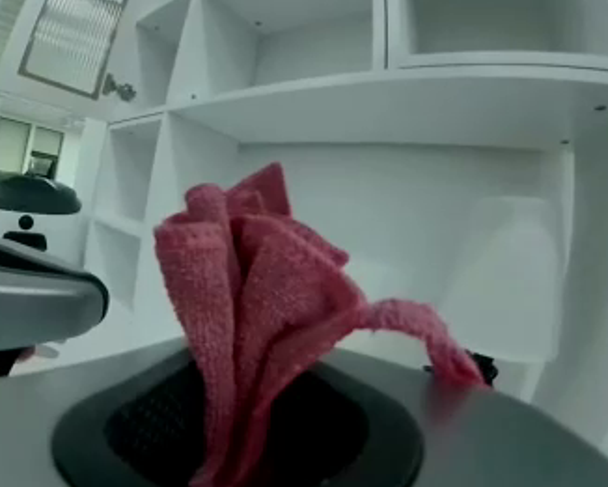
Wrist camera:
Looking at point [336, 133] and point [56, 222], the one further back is point [56, 222].
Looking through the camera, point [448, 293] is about 493 mm away.
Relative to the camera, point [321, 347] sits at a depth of 81 mm.
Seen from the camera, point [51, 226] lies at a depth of 787 mm.
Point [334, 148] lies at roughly 579 mm from the camera.
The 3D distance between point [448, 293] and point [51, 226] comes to 1215 mm.
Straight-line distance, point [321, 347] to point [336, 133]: 490 mm.
